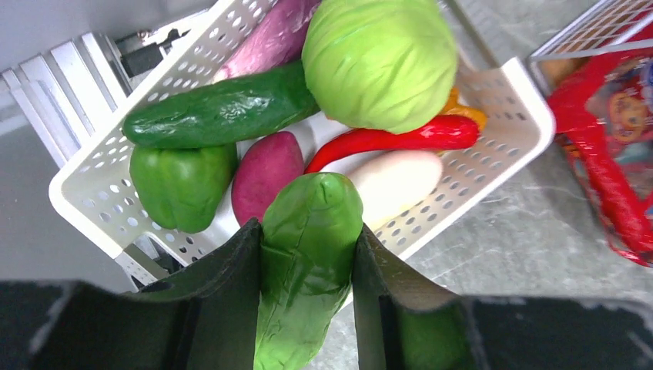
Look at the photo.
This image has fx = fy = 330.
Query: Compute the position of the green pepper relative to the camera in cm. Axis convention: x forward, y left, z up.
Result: 24.0, 10.5, 0.1
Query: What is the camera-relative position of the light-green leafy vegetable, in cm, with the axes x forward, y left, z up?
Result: 11.4, 0.6, -1.6
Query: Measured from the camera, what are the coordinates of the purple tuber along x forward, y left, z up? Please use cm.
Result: 25.8, 4.7, 1.0
